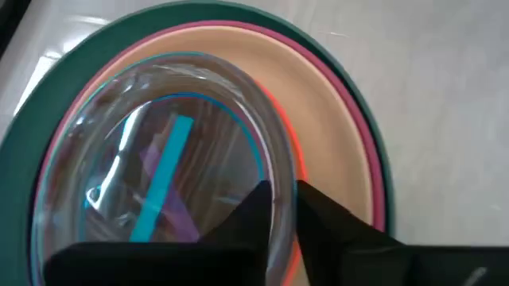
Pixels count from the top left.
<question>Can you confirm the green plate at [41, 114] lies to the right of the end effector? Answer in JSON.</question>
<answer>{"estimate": false}</answer>
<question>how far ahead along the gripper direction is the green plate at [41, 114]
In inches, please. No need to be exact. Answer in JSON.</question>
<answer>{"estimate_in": 3}</answer>
